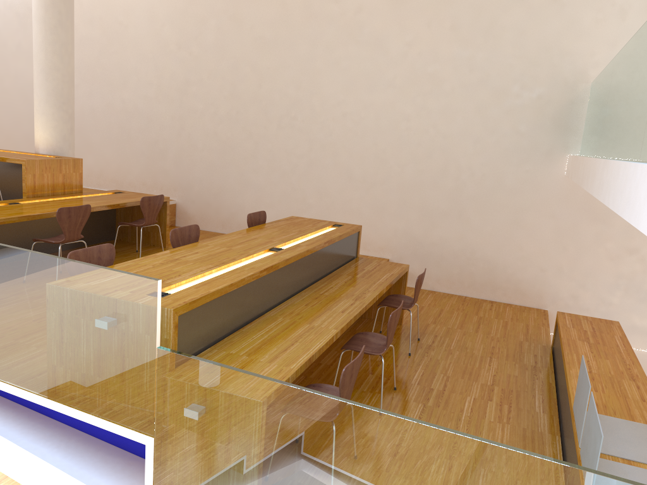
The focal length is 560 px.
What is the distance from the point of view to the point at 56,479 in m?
2.91

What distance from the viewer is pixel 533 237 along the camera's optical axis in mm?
6386

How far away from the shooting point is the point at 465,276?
672cm

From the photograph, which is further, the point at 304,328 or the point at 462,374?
the point at 462,374

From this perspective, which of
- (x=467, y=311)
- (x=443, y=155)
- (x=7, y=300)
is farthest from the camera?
(x=443, y=155)

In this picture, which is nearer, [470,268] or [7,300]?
[7,300]

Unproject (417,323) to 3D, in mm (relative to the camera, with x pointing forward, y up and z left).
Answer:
(5594, -811, -937)

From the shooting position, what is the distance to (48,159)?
5.77 m

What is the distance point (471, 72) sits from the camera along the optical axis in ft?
20.8

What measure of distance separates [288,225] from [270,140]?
7.91ft

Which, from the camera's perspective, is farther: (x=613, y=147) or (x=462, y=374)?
(x=462, y=374)

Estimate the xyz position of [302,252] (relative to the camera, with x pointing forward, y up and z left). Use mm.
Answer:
(4137, -77, 156)

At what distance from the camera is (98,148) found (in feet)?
27.2

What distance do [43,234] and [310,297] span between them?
330 centimetres

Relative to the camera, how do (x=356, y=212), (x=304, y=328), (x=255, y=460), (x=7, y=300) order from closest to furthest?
(x=255, y=460) < (x=7, y=300) < (x=304, y=328) < (x=356, y=212)

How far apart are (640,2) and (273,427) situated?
5.77 metres

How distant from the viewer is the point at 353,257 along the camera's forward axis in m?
5.50

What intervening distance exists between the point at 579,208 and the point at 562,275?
781 mm

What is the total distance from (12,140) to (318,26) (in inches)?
210

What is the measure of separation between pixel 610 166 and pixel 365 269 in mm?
2563

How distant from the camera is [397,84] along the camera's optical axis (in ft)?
21.8

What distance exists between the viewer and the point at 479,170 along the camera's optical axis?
6.48 m

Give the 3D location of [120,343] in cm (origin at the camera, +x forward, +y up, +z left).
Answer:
(266, -48, 96)
